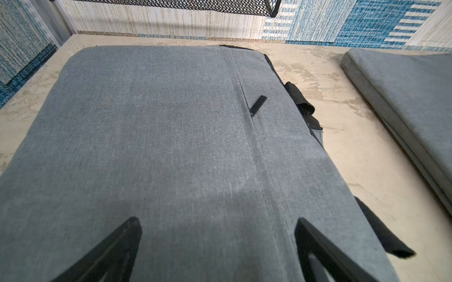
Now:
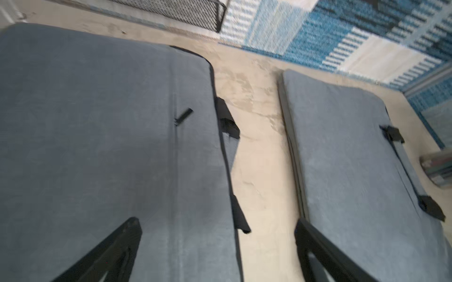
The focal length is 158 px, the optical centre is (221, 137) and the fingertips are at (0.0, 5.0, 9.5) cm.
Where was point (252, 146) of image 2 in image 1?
[340, 137]
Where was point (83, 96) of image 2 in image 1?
[148, 97]
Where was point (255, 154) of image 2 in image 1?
[348, 147]
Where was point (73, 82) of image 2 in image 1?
[136, 86]
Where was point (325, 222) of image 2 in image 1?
out of view
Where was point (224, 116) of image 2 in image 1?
[301, 101]
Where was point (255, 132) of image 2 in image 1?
[336, 121]
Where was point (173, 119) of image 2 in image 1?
[246, 108]
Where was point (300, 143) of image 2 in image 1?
[415, 123]
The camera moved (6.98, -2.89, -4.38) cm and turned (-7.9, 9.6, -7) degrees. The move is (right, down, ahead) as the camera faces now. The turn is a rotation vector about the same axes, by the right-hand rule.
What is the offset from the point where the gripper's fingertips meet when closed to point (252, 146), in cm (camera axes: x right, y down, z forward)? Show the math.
Match in image 1: (340, 137)
Lens distortion: small
Without the rotation = (340, 137) rotated by (7.9, -9.6, 7) degrees = (304, 128)
Shift in x = 304 - 252 = 52 px
Pixels from centre = 304 - 221 = 83 px
Depth = (focal length * move right - pixels from centre * move ahead) / shift = (158 * 6.98 - 83 * (-4.38)) / 52 = (1102.84 - (-363.54)) / 52 = 1466.38 / 52 = 28.2 cm
Right of the camera ≈ 5.6 cm
Down from the camera ≈ 1.4 cm
From the fingertips = (right, down, depth) - fingertips = (5.6, 1.4, 28.2) - (0.0, 5.0, 9.5) = (5.6, -3.6, 18.7) cm
Would the fingertips close on that exact spot? no
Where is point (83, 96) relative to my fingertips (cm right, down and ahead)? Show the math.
Match in image 1: (148, 97)
Lens distortion: small
Without the rotation = (148, 97) rotated by (7.9, -9.6, 7) degrees = (116, 55)
Shift in y = 55 - 96 = -41 px
Pixels from centre = 55 - 137 = -82 px
Depth = (focal length * move down - pixels from centre * move ahead) / shift = (158 * (-2.89) - (-82) * (-4.38)) / (-41) = (-456.62 - 359.16) / (-41) = -815.78 / (-41) = 19.9 cm
Right of the camera ≈ -17.4 cm
Down from the camera ≈ -4.9 cm
From the fingertips = (right, down, depth) - fingertips = (-17.4, -4.9, 19.9) - (0.0, 5.0, 9.5) = (-17.4, -9.9, 10.4) cm
Would the fingertips close on that exact spot? no
